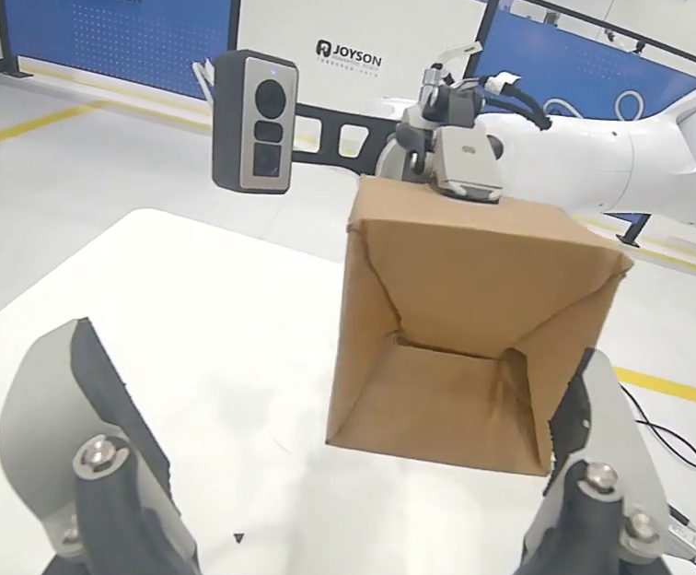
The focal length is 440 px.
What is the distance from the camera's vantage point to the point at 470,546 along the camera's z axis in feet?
1.098

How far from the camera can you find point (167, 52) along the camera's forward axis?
113.60 inches

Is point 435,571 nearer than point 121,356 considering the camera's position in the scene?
Yes

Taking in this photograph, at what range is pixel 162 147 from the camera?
2549 millimetres

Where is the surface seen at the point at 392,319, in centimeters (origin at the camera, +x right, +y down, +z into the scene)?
(1.4, 1.0, 14.0)

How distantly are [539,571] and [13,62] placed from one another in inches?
158.52

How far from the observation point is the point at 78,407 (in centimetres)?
8.2

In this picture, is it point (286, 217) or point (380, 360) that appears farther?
point (286, 217)

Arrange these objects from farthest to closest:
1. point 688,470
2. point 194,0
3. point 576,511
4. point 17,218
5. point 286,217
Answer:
point 194,0 > point 286,217 > point 17,218 > point 688,470 > point 576,511

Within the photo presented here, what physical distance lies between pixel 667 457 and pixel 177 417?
1666 millimetres

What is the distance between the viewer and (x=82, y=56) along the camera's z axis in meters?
2.967

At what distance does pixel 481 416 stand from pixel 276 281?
0.463m

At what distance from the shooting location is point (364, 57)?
108.36 inches

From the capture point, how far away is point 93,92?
10.029ft

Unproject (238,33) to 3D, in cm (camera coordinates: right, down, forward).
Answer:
(-66.0, -153.3, 278.2)

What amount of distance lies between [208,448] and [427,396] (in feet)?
0.882

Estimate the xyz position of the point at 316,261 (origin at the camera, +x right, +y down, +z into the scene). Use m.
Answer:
(-0.046, -0.037, 0.650)

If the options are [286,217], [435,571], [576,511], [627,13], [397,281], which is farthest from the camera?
[627,13]

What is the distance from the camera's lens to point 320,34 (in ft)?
8.926

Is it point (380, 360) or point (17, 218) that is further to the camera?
point (17, 218)

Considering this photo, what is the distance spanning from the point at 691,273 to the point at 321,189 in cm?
249.5

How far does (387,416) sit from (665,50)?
11.164 feet

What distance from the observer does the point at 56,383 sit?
0.276 ft
